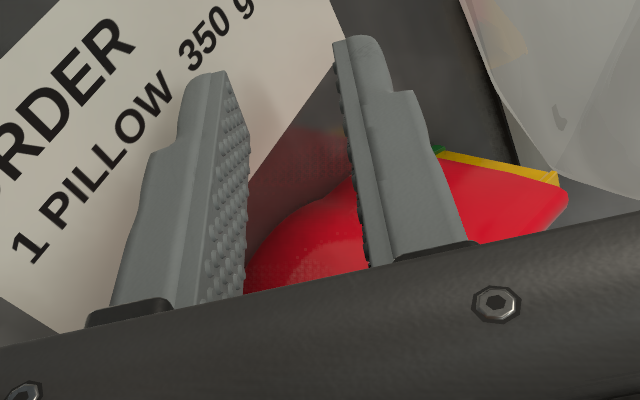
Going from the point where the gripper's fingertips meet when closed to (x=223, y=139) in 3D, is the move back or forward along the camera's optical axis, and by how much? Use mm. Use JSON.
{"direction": "back", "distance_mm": 23}

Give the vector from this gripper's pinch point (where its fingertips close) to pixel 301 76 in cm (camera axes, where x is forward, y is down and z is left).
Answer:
(4.6, -1.3, -0.2)

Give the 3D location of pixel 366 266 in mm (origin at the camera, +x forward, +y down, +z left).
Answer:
(177, 19, -13)

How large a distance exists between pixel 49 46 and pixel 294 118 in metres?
0.085

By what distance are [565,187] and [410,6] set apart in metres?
0.216

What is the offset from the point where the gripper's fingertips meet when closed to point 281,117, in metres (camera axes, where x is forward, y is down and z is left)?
(0.043, 0.001, 0.005)

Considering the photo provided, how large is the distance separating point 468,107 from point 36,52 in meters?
0.218

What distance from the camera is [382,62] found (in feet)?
0.428

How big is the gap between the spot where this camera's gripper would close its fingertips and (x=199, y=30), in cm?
3.1

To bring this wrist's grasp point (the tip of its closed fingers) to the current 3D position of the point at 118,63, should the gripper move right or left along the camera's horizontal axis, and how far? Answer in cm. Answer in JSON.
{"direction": "left", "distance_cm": 3.9}

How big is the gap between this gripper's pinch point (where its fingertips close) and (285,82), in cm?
4.2

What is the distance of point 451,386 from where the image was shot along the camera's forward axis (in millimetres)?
55

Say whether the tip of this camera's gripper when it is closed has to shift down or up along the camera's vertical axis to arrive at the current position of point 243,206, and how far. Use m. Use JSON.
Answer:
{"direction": "down", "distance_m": 0.028}

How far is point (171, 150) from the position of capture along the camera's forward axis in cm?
12.1

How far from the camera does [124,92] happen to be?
0.480 ft

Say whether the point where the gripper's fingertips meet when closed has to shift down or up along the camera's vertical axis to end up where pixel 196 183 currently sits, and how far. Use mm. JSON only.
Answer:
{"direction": "down", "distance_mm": 24}

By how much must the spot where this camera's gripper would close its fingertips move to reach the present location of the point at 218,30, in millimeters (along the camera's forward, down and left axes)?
(14, -19, 20)

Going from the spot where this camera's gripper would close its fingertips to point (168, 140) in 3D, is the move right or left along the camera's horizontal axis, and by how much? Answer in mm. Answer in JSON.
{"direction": "left", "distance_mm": 32}

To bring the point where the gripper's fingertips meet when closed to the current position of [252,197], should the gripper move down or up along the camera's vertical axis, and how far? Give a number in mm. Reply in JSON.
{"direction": "down", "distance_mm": 26}

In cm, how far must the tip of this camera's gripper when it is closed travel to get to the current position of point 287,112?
4.5
